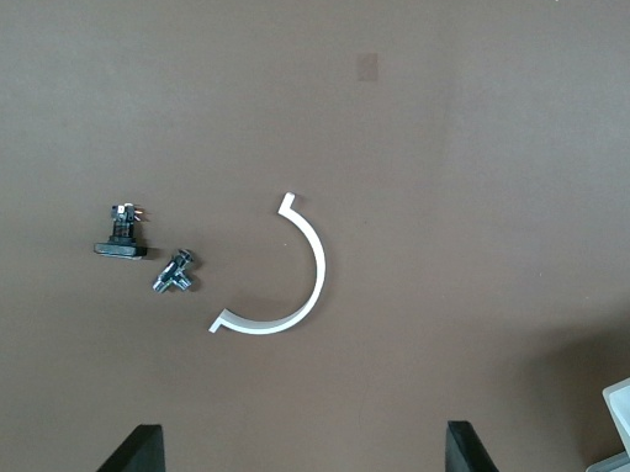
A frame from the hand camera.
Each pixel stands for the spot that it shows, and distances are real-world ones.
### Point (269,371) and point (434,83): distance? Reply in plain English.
They're about 40.3 centimetres apart.

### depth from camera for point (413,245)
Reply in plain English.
The camera is 56.8 centimetres from point (413,245).

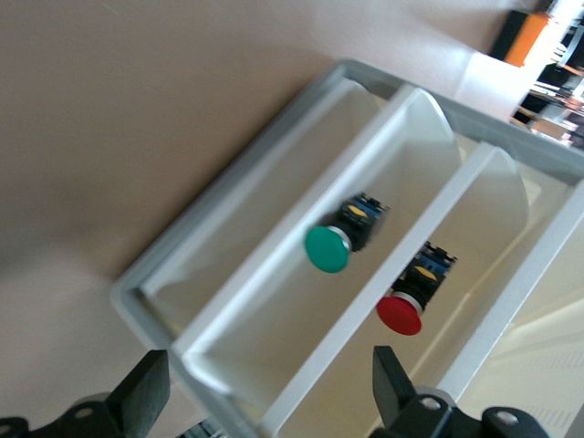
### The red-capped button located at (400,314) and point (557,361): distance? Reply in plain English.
They're about 17.8 centimetres apart.

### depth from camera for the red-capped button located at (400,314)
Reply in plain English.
The camera is 26.5 centimetres from the red-capped button located at (400,314).

